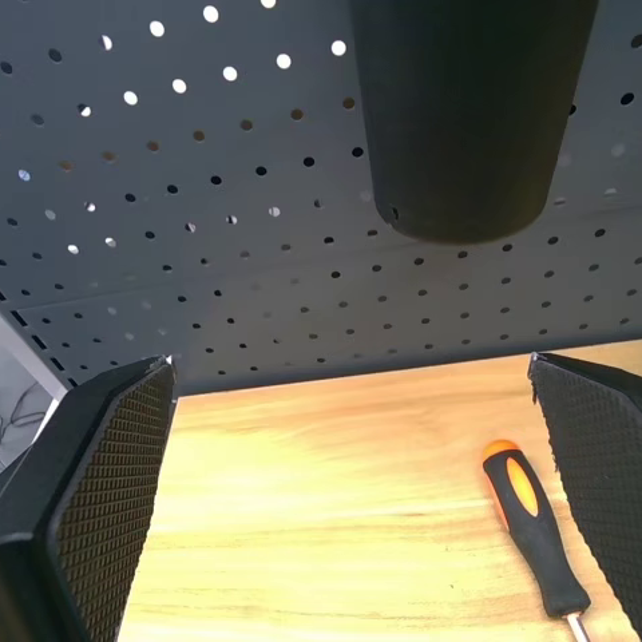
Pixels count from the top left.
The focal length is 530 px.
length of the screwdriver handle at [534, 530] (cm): 8.8
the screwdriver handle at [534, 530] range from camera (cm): 25.5
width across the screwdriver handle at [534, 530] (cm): 2.2
